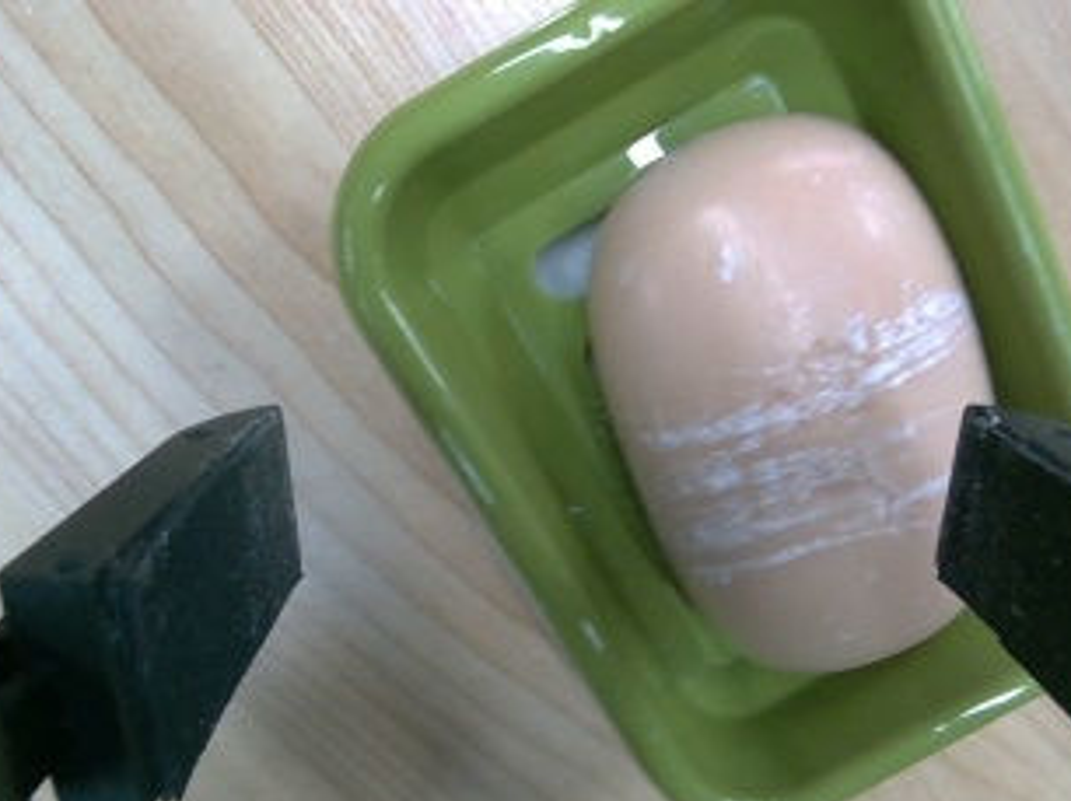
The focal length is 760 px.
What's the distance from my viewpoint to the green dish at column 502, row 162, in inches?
approximately 4.7 inches

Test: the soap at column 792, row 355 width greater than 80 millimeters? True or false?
false

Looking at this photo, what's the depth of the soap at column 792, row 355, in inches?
approximately 4.3 inches

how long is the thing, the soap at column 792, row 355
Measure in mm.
approximately 88 millimeters

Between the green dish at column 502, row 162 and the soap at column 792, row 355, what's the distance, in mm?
approximately 54 millimeters

